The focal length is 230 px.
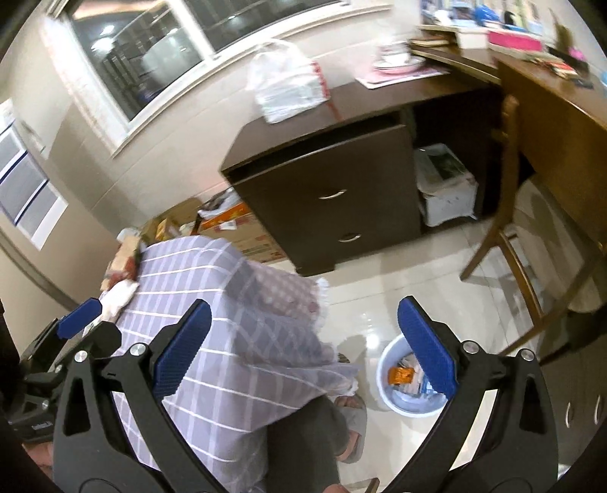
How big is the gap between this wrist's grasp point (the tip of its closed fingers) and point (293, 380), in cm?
17.3

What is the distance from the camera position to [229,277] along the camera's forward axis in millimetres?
297

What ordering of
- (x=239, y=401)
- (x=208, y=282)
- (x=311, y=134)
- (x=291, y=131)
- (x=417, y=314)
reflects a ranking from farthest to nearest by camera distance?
1. (x=291, y=131)
2. (x=311, y=134)
3. (x=208, y=282)
4. (x=239, y=401)
5. (x=417, y=314)

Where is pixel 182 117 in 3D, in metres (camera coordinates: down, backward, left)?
(-0.565, -0.911, 0.588)

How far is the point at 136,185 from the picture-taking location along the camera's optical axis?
3.876 feet

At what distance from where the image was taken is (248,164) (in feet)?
2.298

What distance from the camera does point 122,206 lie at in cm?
129.6

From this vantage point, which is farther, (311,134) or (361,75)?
(361,75)

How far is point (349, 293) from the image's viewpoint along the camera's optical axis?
3.143ft

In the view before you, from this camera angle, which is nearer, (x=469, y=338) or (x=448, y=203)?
(x=469, y=338)

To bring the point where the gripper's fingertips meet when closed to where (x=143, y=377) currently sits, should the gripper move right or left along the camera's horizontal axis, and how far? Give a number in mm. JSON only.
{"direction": "left", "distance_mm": 52}

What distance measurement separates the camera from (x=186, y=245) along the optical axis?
359 mm

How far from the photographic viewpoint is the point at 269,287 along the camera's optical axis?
413 millimetres

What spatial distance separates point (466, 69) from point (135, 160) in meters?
1.569

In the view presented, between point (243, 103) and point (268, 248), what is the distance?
712mm

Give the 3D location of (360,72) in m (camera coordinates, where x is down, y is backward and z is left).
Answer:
(-0.686, -0.794, -0.236)

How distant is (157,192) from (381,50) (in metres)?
1.423

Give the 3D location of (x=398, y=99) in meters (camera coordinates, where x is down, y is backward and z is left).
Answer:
(-0.386, -0.546, -0.266)

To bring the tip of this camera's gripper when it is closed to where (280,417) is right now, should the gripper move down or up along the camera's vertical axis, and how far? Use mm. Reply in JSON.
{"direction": "down", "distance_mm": 166}

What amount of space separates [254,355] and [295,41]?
3.347 ft

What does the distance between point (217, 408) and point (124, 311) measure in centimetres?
30.8

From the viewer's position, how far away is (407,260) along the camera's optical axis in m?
0.932

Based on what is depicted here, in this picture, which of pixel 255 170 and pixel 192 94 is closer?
pixel 255 170

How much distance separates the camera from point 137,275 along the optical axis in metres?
0.378

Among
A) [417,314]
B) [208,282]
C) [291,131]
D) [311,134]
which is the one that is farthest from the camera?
[291,131]

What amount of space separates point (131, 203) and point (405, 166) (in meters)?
1.641

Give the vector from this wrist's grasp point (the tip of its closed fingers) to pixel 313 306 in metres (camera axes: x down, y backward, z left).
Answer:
(0.142, -0.433, -0.021)
